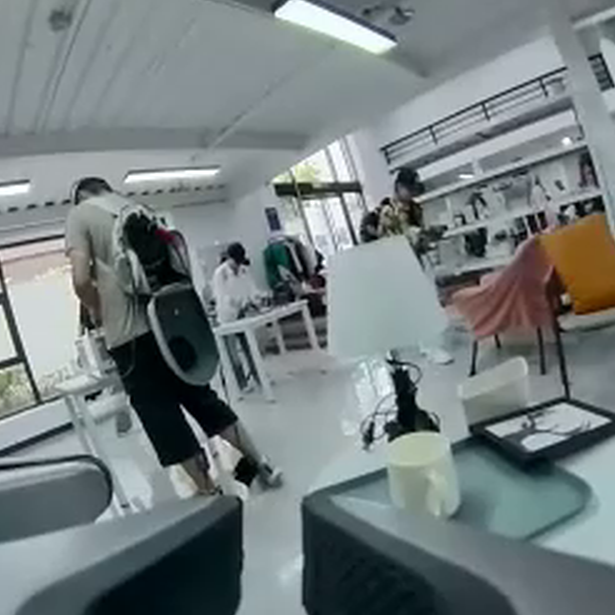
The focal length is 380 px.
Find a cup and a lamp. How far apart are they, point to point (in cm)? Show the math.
Cup: pixel (423, 486), depth ≈ 39.2 cm
Lamp: pixel (381, 291), depth ≈ 55.7 cm
Difference across the image ≈ 23.2 cm
Depth difference = 55.7 - 39.2 = 16.5 cm
Total distance = √(difference across the image² + depth difference²) = √(23.2² + 16.5²) = 28.5 cm
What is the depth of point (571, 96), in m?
2.372
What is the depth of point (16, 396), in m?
4.012
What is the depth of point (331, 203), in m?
4.942
